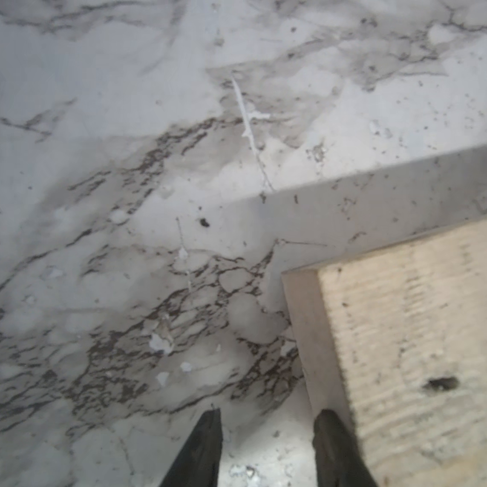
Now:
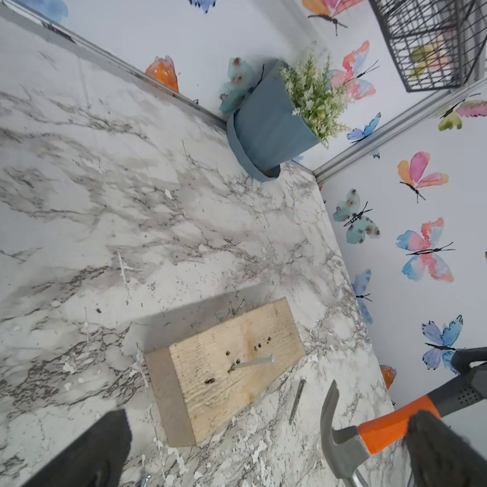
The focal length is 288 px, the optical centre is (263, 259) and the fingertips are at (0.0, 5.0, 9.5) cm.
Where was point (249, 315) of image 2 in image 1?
out of view
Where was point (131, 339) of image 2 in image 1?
[279, 278]
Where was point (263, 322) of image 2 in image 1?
out of view
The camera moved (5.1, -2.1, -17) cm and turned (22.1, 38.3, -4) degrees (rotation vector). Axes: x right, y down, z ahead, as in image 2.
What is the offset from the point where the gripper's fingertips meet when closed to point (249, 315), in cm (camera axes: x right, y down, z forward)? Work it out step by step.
Match in image 1: out of view, so can't triangulate
Depth: about 33.0 cm
Right of the camera: about -1.6 cm
Down from the camera: about 6.0 cm
Offset = (right, down, depth) - fingertips = (-1.6, 6.0, 33.0) - (0.0, 5.0, 9.5) = (-1.6, 1.0, 23.5) cm
Between the fingers? no
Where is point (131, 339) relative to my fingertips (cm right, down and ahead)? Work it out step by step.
Match in image 1: (279, 278)
Lens distortion: small
Without the rotation = (279, 278) rotated by (-22.1, -38.3, 4) degrees = (37, 417)
Shift in x = 37 - 131 = -94 px
Pixels from centre = 37 - 263 = -226 px
Depth = (focal length * move right - pixels from centre * move ahead) / shift = (288 * 5.1 - (-226) * (-17)) / (-94) = (1468.8 - 3842) / (-94) = -2373.2 / (-94) = 25.2 cm
Right of the camera: about -11.6 cm
Down from the camera: about 6.6 cm
Offset = (right, down, depth) - fingertips = (-11.6, 6.6, 25.2) - (0.0, 5.0, 9.5) = (-11.6, 1.6, 15.7) cm
Between the fingers? no
